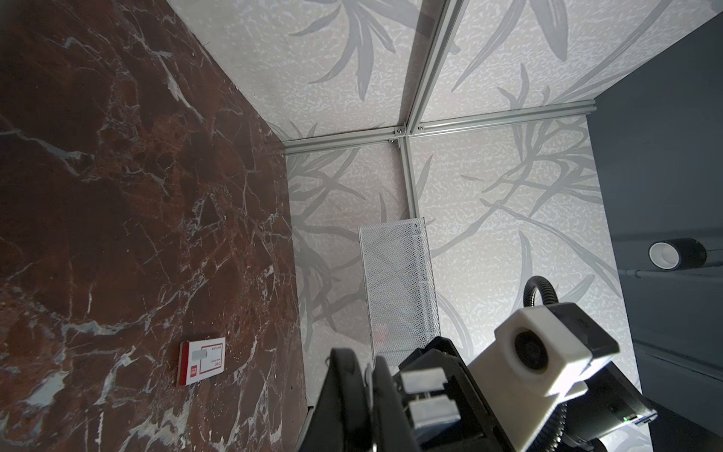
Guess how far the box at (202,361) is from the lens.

28.9 cm

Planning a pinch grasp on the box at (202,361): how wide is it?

4.1 cm

